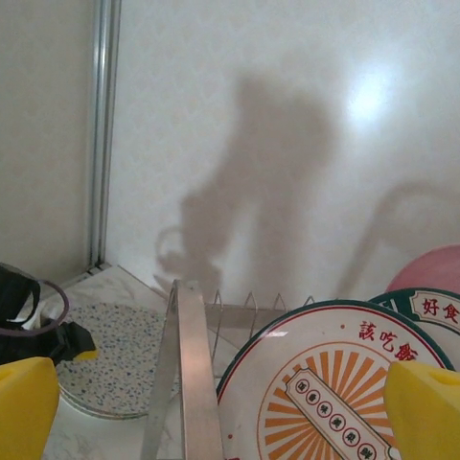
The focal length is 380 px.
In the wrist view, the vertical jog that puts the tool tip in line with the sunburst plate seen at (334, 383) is 13.6 centimetres down.
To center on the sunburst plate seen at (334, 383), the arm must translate right.
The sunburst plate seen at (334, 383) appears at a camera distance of 26.5 centimetres.
